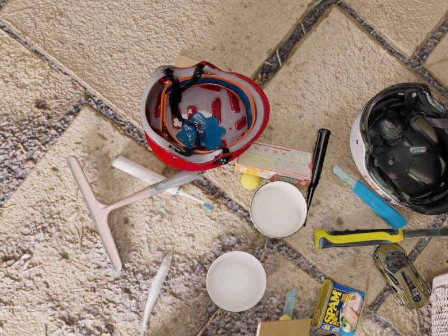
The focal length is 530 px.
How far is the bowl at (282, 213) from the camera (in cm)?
108.3
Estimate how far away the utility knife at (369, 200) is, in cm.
113.5
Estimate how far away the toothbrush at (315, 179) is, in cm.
112.0
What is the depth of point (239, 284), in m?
1.030
